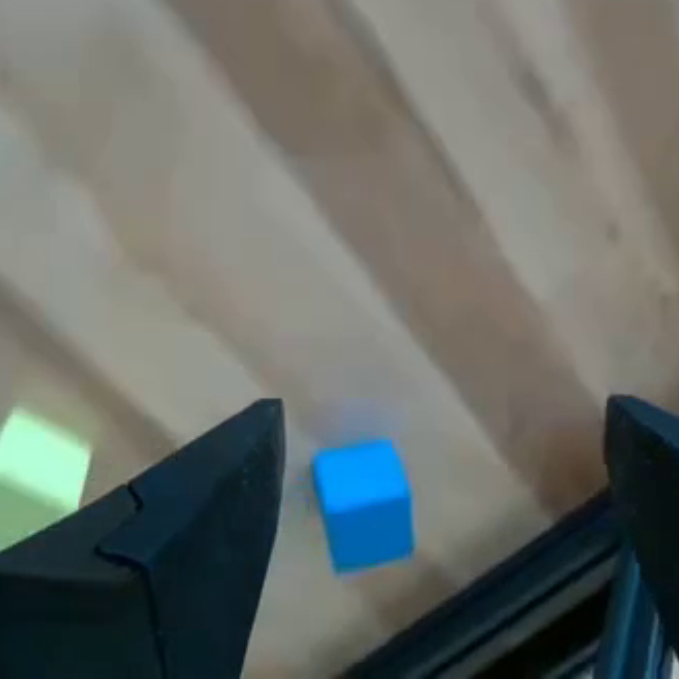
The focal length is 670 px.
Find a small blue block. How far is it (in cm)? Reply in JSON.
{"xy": [364, 492], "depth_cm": 23.4}
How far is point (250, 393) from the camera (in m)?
0.24
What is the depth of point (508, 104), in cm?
21.7
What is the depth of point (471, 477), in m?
0.28
